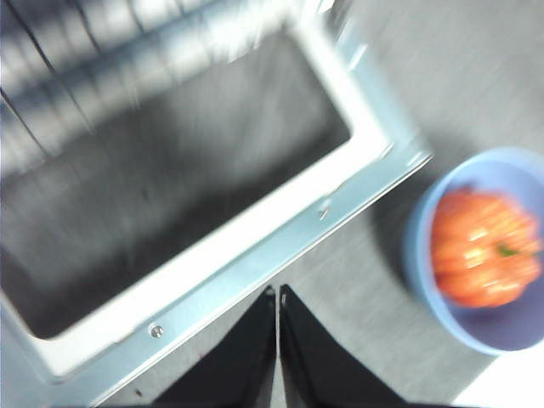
[request] Suppose the image is cut in two down the middle and only the left piece is saved. Is the pumpkin in the saved piece?
[reply] no
[request] Scanning this image right to left, as in Arabic, would you reach the pumpkin after or before the centre?
[reply] before
